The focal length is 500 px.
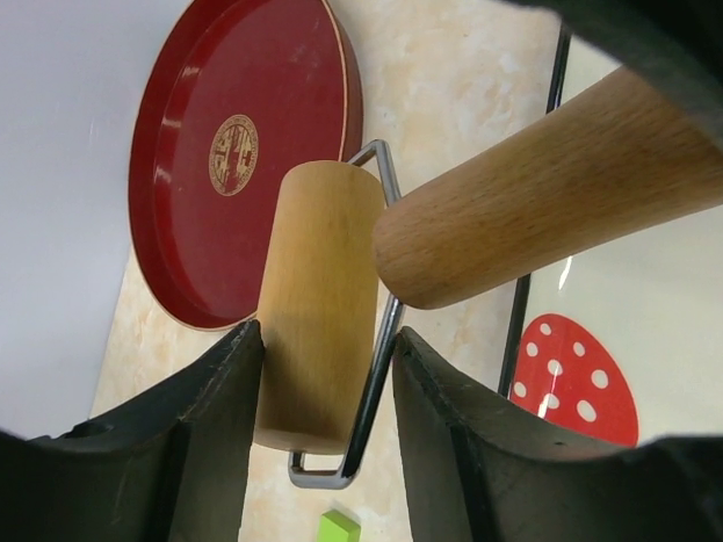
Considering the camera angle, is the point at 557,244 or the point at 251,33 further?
the point at 251,33

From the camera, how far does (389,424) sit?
0.32 metres

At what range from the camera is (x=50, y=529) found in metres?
0.04

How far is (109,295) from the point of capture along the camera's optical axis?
1.829ft

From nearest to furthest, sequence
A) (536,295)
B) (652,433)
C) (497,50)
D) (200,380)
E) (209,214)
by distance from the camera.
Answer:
(200,380), (652,433), (536,295), (497,50), (209,214)

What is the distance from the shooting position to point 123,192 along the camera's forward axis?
20.56 inches

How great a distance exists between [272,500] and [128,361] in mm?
262

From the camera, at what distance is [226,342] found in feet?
0.40

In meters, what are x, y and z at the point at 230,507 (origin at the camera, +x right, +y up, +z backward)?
(-0.027, -0.048, -0.100)

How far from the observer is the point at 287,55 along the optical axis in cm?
39.0

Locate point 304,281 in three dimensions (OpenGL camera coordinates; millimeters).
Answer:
(-14, -3, -120)

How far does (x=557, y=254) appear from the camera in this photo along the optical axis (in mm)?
96

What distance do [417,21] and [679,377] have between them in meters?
0.25

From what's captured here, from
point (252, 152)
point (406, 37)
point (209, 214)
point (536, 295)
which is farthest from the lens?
point (209, 214)

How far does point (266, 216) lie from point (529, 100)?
211 mm

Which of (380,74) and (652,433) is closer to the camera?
(652,433)

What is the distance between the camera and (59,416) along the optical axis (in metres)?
0.57

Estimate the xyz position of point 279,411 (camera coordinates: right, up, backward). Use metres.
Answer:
(-0.019, -0.031, -0.111)

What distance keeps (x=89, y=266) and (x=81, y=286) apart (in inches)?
0.95

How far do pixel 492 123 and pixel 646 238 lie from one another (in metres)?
0.10

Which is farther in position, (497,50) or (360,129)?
(360,129)

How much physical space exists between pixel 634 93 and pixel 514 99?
0.703 ft

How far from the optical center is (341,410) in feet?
0.36
